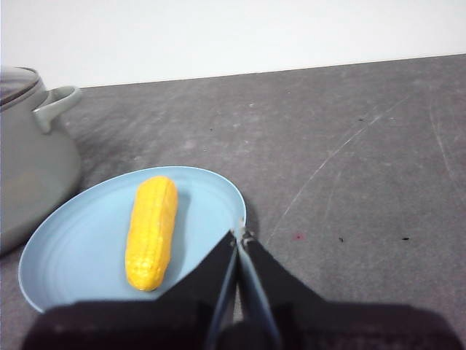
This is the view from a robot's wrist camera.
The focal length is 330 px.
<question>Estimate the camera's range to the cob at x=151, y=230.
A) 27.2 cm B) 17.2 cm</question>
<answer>A)</answer>
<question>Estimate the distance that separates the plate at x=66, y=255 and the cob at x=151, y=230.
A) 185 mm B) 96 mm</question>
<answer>B)</answer>
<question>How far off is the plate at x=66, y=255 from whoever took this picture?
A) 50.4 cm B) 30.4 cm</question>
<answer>B)</answer>
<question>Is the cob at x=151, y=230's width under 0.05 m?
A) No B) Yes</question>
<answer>B)</answer>
